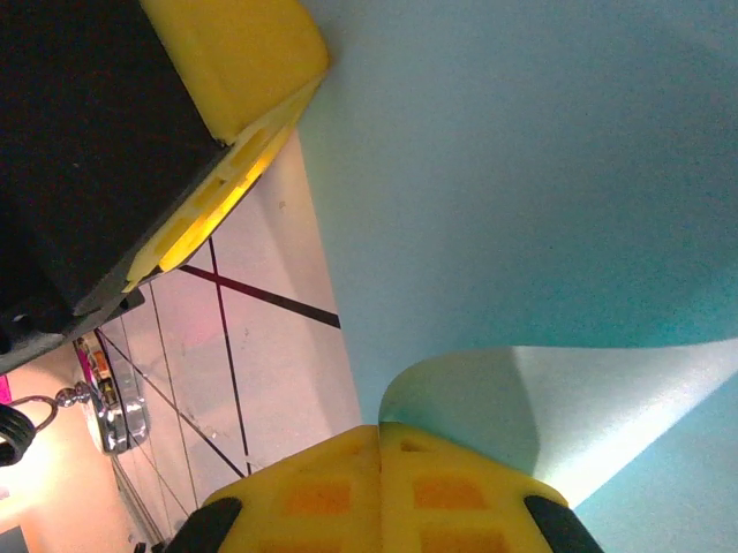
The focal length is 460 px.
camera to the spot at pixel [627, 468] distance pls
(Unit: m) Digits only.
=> 0.073
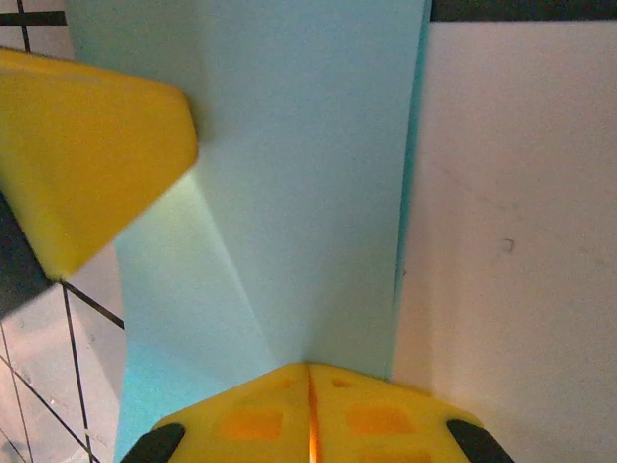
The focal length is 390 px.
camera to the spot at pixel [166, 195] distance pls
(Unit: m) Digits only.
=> 0.099
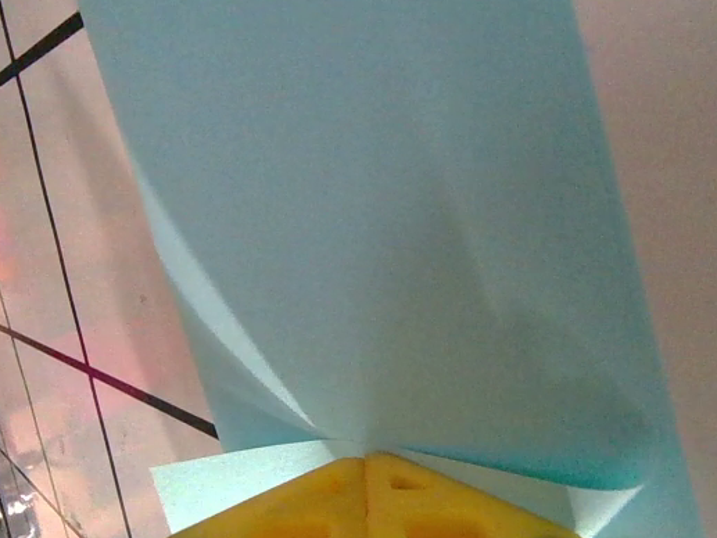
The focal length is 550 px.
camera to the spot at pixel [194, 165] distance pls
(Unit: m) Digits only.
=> 0.110
